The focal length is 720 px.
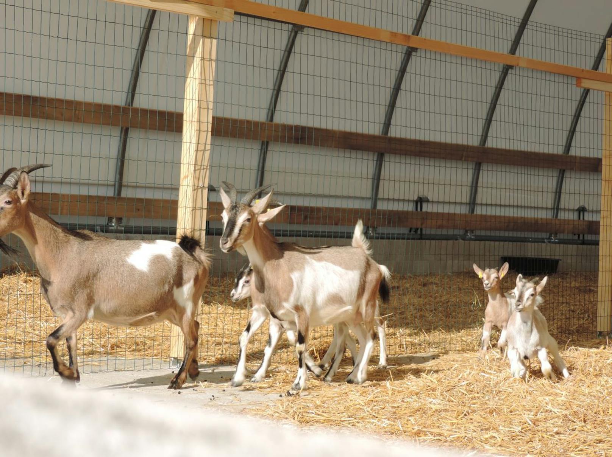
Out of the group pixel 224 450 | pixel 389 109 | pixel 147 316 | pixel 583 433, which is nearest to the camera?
pixel 224 450

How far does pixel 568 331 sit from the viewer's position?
948 centimetres

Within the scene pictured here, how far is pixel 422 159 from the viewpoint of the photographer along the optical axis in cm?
1249

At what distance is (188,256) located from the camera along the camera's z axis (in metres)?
6.16

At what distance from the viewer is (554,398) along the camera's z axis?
5.57 meters

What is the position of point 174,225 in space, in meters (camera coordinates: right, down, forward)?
(-1.96, -0.04, 10.72)

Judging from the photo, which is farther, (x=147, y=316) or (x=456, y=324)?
(x=456, y=324)

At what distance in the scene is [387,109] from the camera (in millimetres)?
12133

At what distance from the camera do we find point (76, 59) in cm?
977

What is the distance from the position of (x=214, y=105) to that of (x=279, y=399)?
616 cm

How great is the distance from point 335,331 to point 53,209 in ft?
14.3

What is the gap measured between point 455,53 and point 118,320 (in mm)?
4879

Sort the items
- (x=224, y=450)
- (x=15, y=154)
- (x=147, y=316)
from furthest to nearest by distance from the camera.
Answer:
(x=15, y=154) > (x=147, y=316) > (x=224, y=450)

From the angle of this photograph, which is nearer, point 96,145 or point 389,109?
point 96,145

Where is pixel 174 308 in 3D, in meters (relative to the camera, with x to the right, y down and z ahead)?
(-1.11, 0.68, 6.07)

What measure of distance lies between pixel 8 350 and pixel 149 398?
2589mm

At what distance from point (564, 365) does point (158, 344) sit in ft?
13.7

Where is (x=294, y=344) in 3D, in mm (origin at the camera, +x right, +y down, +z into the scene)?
(-124, 1202, 7449)

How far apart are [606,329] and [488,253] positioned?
14.0ft

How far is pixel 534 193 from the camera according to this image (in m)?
13.7

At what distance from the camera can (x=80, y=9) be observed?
954 centimetres

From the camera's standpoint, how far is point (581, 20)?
13383 mm

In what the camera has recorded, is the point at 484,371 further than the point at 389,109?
No
